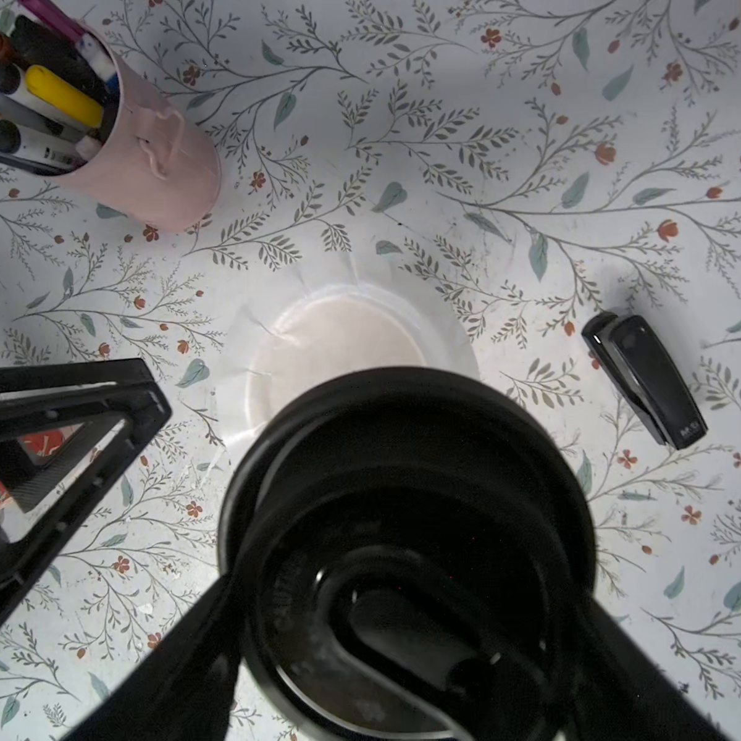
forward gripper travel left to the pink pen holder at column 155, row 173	26 cm.
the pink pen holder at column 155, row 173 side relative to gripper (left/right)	Left.
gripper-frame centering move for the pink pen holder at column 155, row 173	Left by 18 cm, then up by 7 cm.
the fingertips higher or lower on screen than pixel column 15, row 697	Higher.
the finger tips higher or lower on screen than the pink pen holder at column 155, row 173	Lower.
